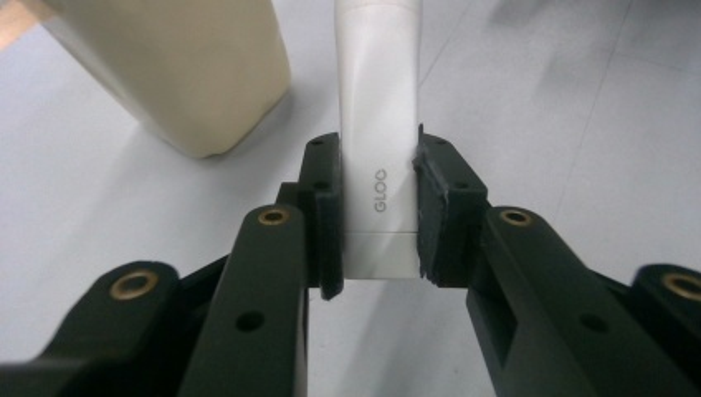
the cup seen at (182, 75) further than 8 centimeters from cam yes
Is point (111, 20) out past 7 centimeters from the camera? yes
Give me the direct distance from point (129, 116) to the cup seen at (182, 75). about 10.6 centimeters
Please tell me the depth of point (242, 182) as seen from the camera. about 19.5 centimeters
In this picture, how far from the camera is point (129, 116)? about 22.7 centimeters
